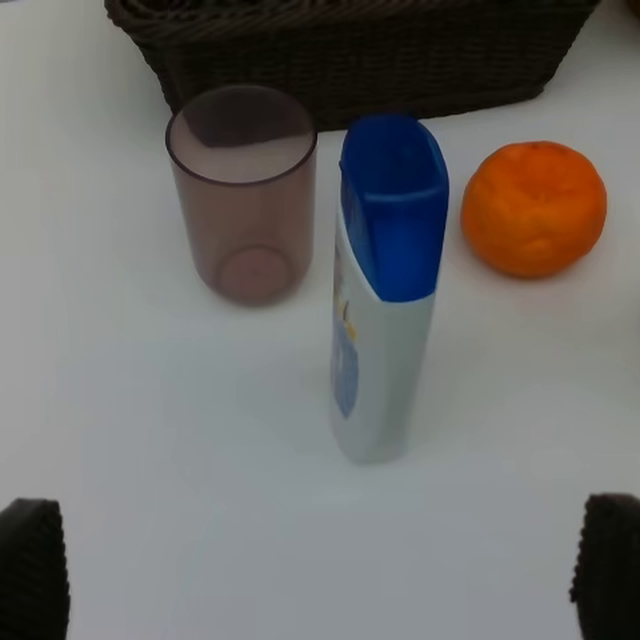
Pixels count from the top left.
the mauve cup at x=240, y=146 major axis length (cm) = 11
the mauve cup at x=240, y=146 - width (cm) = 6
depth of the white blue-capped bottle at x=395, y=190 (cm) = 26
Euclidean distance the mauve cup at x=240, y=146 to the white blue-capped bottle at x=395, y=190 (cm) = 17
